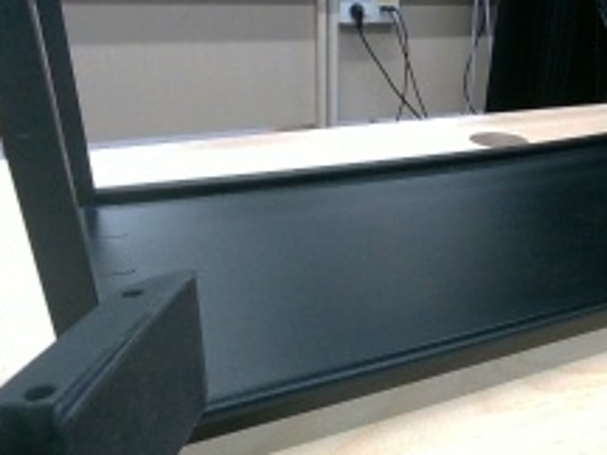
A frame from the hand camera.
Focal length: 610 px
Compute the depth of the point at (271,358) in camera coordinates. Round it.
28 centimetres

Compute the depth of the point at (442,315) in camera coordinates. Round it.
31 centimetres

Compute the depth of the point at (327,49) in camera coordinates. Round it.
159 centimetres

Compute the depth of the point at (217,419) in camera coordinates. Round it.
25 centimetres

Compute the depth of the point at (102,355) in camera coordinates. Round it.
8 centimetres

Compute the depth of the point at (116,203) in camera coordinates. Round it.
43 centimetres

